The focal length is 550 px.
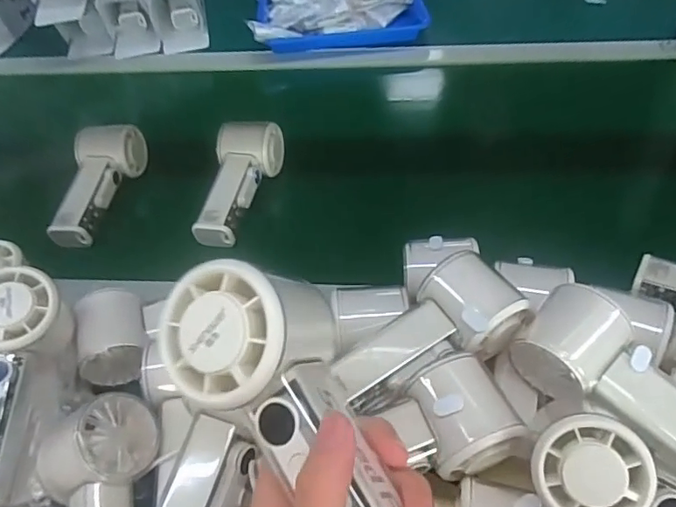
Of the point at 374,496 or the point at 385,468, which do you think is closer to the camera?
the point at 374,496

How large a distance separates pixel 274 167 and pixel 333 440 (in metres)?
0.438

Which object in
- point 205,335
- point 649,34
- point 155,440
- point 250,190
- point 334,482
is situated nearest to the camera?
point 334,482

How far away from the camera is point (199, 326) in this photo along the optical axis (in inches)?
8.39

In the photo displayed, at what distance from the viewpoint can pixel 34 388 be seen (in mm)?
375

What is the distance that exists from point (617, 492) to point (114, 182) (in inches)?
20.79

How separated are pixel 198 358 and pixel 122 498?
0.180m

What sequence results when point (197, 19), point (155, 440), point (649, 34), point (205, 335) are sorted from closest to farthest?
point (205, 335), point (155, 440), point (649, 34), point (197, 19)

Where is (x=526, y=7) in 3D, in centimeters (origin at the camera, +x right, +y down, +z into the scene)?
(31.1, -40.8, 90.6)

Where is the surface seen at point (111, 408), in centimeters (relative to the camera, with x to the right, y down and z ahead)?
(-14.4, 9.9, 34.9)

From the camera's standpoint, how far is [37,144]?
4.319 feet

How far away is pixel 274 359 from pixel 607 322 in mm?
224

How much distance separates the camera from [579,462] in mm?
277

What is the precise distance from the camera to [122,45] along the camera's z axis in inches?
33.14

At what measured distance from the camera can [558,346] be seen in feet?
1.075

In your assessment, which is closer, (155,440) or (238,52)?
(155,440)

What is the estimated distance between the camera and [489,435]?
309mm

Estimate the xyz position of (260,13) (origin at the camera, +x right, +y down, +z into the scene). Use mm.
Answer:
(-120, -371, 846)

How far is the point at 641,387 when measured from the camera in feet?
1.068

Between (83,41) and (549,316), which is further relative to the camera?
(83,41)

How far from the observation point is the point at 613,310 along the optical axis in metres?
0.331

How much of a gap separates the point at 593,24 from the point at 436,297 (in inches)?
26.83

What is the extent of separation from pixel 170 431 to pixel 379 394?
0.477 feet
